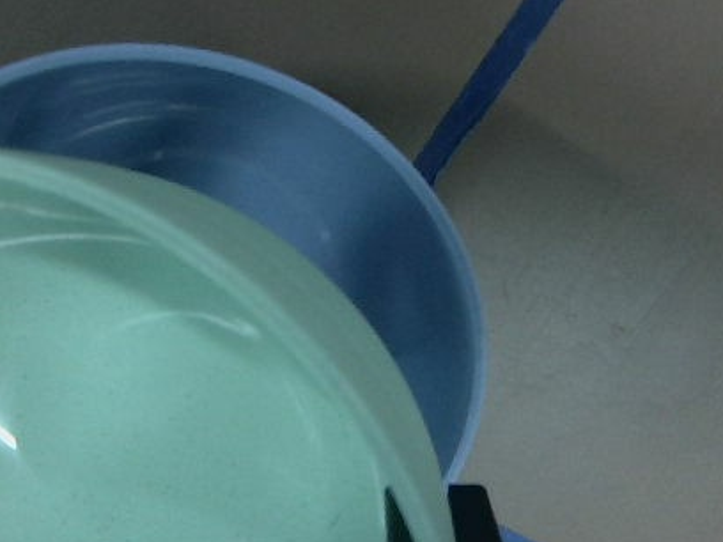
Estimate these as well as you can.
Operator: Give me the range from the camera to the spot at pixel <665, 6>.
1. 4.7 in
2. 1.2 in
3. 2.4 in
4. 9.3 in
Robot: 4. 9.3 in
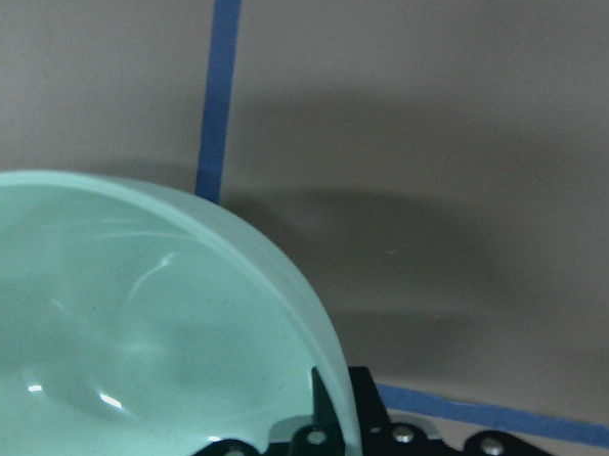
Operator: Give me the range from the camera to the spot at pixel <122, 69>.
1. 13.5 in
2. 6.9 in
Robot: 2. 6.9 in
